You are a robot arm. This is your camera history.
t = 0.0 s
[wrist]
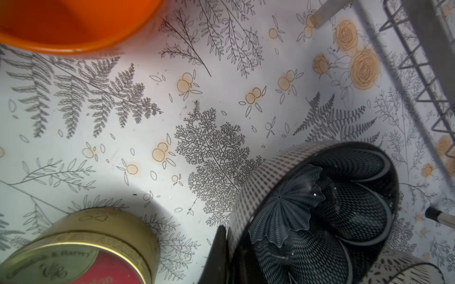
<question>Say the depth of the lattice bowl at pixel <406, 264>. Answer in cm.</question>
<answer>The depth is 14.9 cm.</answer>
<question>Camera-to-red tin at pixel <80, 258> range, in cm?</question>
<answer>Roughly 10.0 cm.</answer>
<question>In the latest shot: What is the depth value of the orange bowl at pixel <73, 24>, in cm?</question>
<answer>About 11.3 cm from the camera.</answer>
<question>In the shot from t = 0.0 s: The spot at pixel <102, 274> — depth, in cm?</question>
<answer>Somewhere near 10.5 cm.</answer>
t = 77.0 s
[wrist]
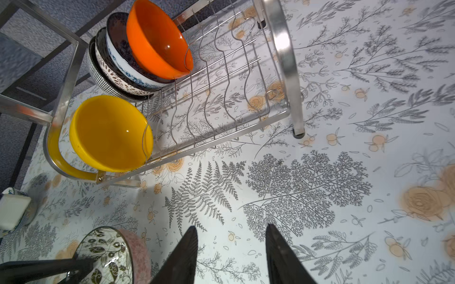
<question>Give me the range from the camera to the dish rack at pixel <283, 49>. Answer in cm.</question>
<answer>I'd say 11.6 cm.</answer>
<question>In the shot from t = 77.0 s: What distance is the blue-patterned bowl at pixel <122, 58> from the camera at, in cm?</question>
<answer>The camera is 22.7 cm from the blue-patterned bowl at pixel <122, 58>.</answer>
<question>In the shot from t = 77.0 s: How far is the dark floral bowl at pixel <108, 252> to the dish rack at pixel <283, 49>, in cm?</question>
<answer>Best guess: 31.7 cm.</answer>
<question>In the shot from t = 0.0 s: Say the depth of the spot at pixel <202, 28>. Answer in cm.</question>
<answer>Roughly 13.2 cm.</answer>
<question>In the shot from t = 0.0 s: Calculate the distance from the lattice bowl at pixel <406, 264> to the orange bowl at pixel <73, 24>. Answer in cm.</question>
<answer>Close to 33.6 cm.</answer>
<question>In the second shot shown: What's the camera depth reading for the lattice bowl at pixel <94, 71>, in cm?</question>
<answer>Estimated at 24.6 cm.</answer>
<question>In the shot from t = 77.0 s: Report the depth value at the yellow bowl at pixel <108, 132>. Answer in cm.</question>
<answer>Depth: 24.3 cm.</answer>
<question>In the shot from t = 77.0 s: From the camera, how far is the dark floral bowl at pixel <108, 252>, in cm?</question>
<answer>Somewhere near 22.5 cm.</answer>
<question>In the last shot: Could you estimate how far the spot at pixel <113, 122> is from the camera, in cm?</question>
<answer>25.2 cm.</answer>
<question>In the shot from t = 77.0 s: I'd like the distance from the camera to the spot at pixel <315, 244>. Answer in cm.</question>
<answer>I'd say 18.1 cm.</answer>
